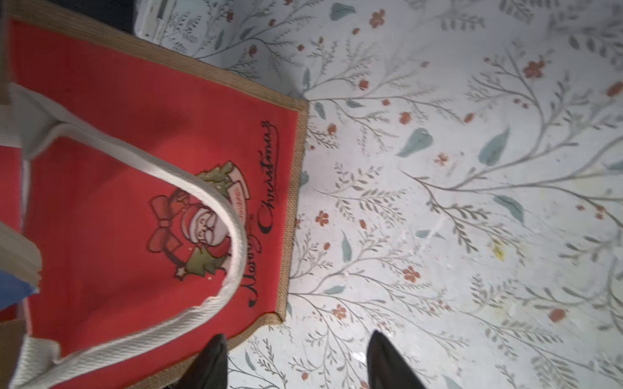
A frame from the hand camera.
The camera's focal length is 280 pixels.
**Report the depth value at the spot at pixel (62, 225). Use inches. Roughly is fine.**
About 6 inches.

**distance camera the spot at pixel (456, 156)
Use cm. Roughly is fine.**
The camera is 25 centimeters from the spot at pixel (456, 156).

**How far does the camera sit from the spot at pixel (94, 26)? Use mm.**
The spot at pixel (94, 26) sits about 156 millimeters away.

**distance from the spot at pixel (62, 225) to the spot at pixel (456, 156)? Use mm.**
The distance is about 291 millimeters.

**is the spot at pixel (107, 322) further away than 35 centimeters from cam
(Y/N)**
N.

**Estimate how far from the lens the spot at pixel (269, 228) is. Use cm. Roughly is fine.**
Somewhere near 32 centimeters.

